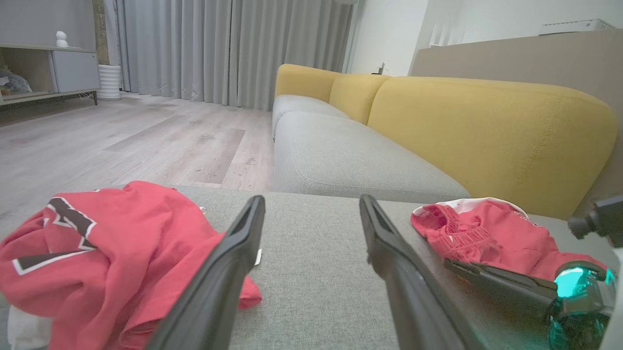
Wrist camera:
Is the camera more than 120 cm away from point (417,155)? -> No.
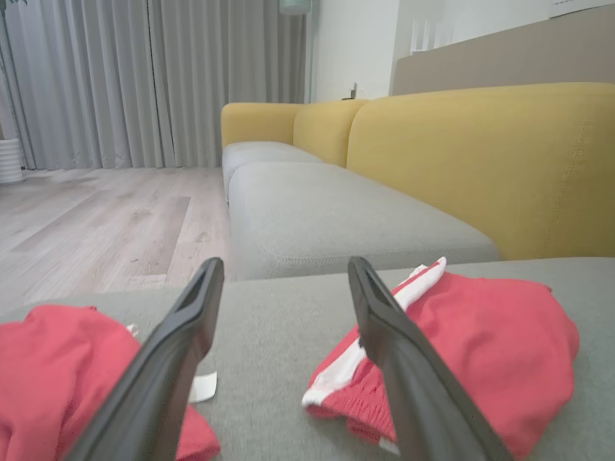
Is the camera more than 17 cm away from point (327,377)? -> Yes.
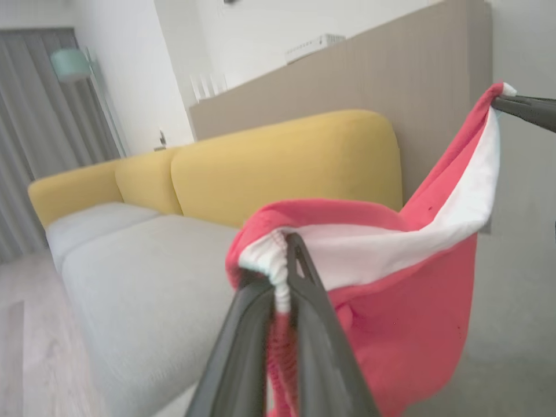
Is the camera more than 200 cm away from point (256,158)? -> No.
